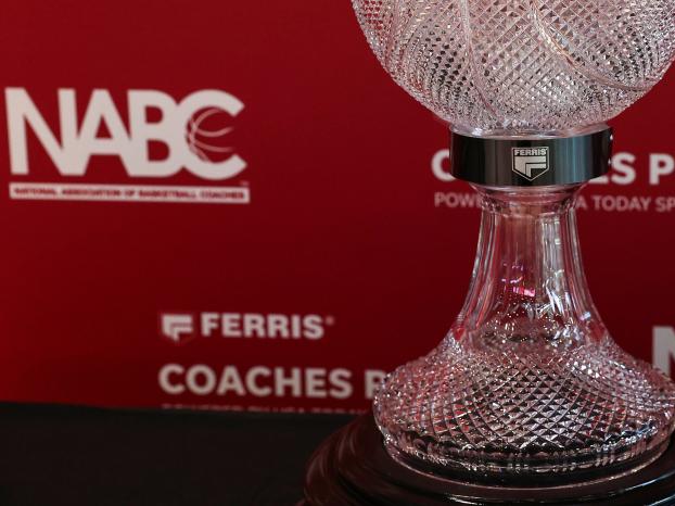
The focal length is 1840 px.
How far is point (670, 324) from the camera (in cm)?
190.1
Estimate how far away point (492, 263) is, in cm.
129.2
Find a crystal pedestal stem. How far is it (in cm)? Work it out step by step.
Location: (527, 365)
Opposite edges: (521, 480), (538, 187)
Apparent size = √((538 - 521)² + (480 - 187)²) = 293 px
Physical size ≈ 20.3 cm
Depth = focal length · physical size / apparent size = 1840 · 20.3 / 293 = 127.5 cm
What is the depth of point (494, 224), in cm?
128.5
